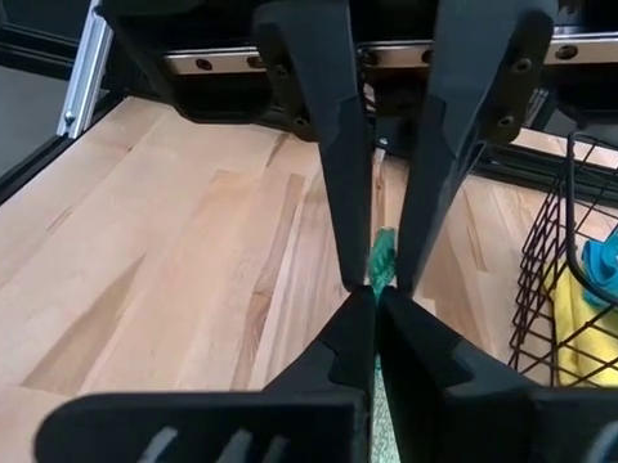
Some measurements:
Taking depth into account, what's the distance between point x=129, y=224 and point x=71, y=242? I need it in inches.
Approximately 1.7 in
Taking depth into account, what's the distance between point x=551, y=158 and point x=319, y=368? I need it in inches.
Approximately 22.9 in
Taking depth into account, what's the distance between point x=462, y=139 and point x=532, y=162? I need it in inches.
Approximately 19.6 in
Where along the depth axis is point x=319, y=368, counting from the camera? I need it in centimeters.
Approximately 6.4 cm
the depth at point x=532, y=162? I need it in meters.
Approximately 0.522 m
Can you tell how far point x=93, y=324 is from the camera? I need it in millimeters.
Approximately 277 mm
